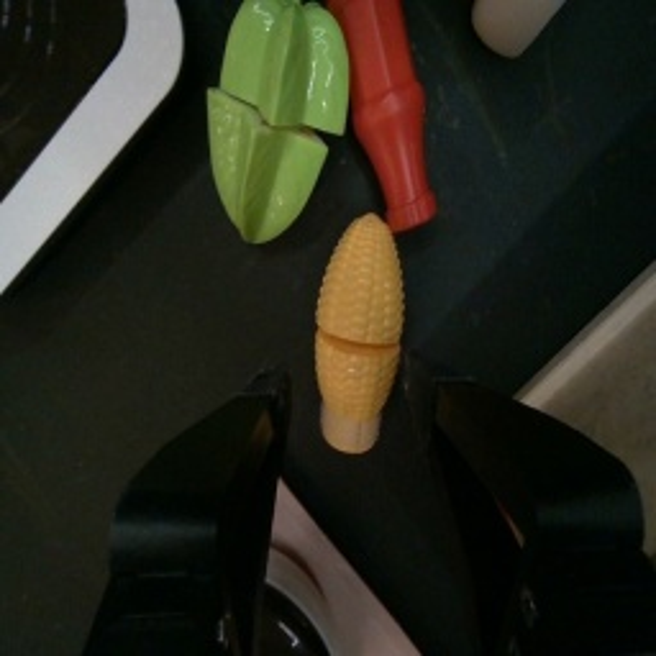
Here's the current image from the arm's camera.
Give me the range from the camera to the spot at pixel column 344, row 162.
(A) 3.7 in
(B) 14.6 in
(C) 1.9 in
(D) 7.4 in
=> D
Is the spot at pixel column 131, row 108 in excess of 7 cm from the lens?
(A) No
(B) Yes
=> B
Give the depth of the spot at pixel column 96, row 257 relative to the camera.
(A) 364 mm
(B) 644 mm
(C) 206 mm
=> C
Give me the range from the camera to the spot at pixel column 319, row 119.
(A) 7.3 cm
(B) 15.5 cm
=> B
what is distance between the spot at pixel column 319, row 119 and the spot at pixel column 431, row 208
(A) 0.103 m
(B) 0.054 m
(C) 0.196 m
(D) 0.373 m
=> B
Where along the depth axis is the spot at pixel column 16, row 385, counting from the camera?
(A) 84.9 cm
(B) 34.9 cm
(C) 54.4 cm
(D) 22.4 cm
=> D
